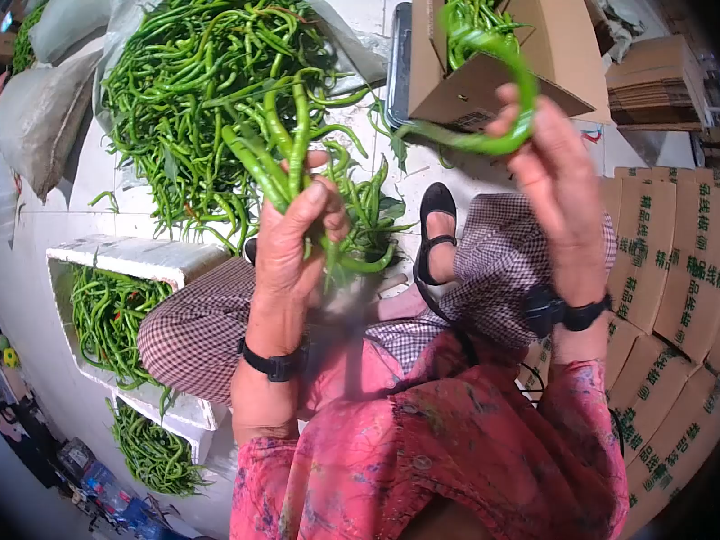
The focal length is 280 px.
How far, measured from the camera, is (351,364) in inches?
14.62

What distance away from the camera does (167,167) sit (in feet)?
1.639

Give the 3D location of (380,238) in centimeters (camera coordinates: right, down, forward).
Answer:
(5.0, -7.4, 65.3)

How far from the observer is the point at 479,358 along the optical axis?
34.3cm

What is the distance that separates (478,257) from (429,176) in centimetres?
27.1

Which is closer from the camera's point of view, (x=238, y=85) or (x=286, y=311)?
(x=286, y=311)

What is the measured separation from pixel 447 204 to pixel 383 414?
0.499 metres

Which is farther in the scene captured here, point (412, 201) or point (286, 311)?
point (412, 201)

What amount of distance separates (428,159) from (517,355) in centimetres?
47.3

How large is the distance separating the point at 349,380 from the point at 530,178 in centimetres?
32.5

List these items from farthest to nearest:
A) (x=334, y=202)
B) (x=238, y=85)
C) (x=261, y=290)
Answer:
(x=238, y=85)
(x=261, y=290)
(x=334, y=202)

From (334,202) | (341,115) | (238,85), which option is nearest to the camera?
(334,202)

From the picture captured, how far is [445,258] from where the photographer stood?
0.564m

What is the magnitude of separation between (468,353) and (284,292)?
10.12 inches

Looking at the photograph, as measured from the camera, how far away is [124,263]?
0.408m

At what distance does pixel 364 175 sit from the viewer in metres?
0.617

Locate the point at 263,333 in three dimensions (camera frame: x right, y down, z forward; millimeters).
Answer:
(-98, 66, 268)

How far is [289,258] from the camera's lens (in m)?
0.230

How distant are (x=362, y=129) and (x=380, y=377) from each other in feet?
1.734

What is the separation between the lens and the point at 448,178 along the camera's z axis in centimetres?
62.5

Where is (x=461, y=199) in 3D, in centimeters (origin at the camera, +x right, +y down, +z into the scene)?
(25.3, -16.9, 63.4)

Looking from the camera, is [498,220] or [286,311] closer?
[286,311]

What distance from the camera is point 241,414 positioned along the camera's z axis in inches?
11.02
